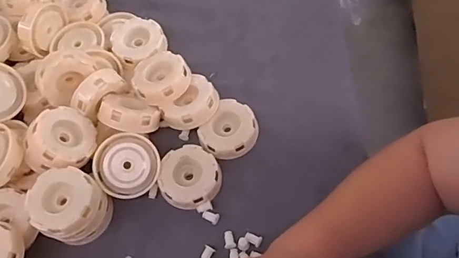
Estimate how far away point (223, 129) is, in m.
0.457
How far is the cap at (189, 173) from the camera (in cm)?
44.9
